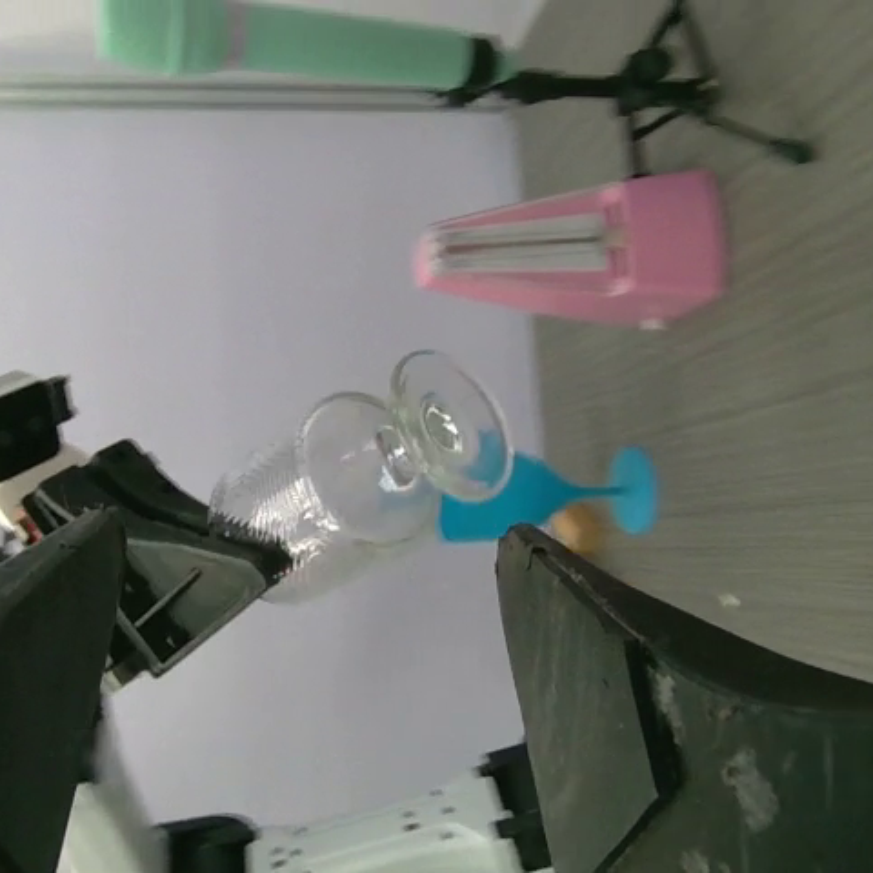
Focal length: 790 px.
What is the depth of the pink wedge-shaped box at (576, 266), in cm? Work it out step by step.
Real span ≈ 18.9 cm
Edge pixels: (451, 294), (725, 235)
Apparent span = √((725 − 451)² + (294 − 235)²) = 280 px
Depth = focal length × real span / apparent span = 790 × 18.9 / 280 = 53.3 cm
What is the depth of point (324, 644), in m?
0.904
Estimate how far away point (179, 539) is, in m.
0.326
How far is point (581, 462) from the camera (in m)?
0.780
